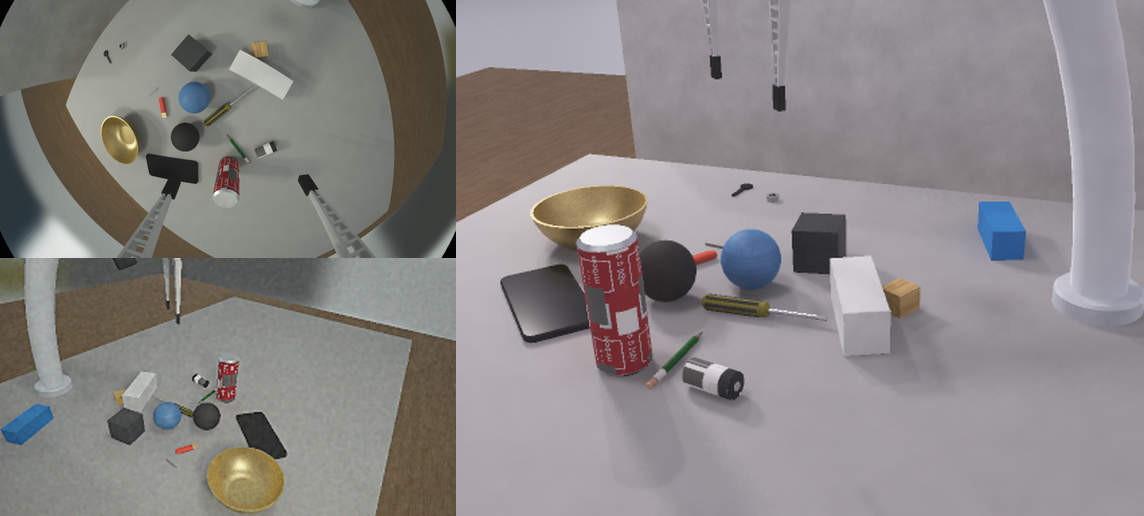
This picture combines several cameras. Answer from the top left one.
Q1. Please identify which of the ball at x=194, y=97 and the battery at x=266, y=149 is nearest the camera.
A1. ball

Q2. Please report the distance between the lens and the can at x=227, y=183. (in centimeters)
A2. 28.6

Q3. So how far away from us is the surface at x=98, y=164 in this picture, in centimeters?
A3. 165.9

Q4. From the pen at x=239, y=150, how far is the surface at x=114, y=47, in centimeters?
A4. 45.2

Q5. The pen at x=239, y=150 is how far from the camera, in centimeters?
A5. 37.9

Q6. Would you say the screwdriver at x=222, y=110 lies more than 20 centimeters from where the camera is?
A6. yes

